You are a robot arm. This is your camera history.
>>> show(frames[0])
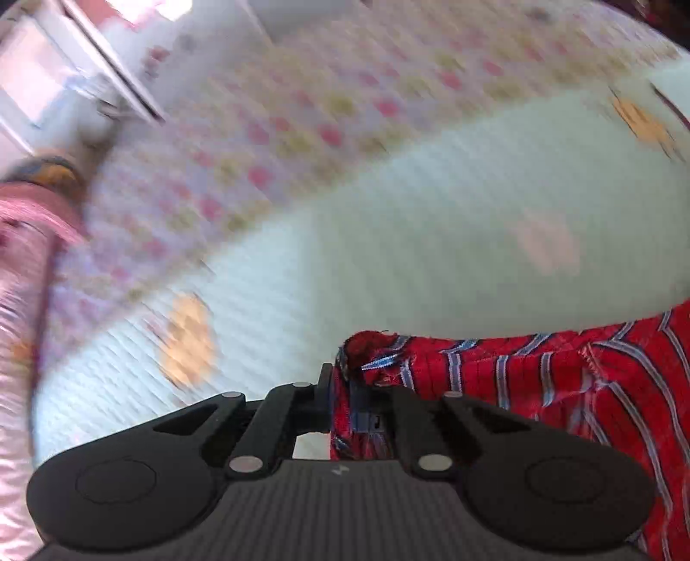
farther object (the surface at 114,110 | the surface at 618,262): The surface at 114,110
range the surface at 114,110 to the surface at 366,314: 1.914 m
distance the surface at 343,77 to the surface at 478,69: 0.227 m
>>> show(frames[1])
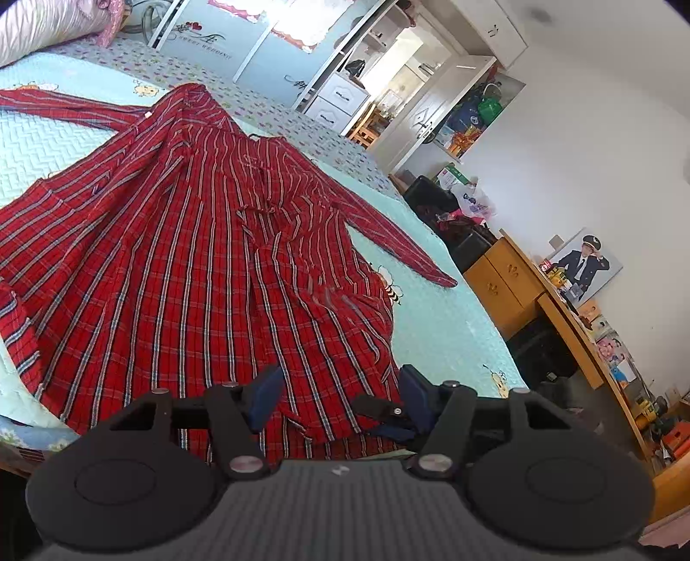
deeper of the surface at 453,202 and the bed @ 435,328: The surface at 453,202
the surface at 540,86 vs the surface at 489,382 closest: The surface at 489,382
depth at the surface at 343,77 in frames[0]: 0.467 m
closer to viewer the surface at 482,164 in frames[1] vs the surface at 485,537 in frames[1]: The surface at 485,537 in frames[1]
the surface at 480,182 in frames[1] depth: 2.504 m
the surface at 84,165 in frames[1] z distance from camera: 0.334 m
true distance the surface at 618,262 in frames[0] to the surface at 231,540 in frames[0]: 0.299 m
